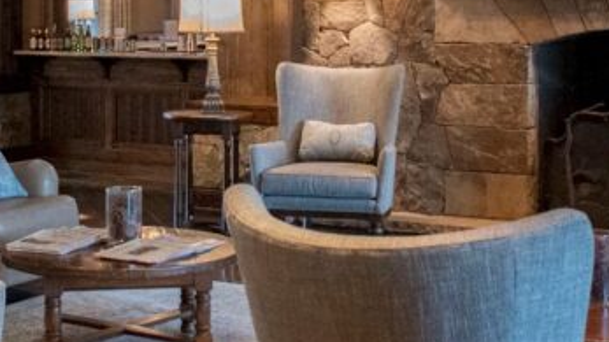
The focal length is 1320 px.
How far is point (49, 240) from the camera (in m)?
5.082
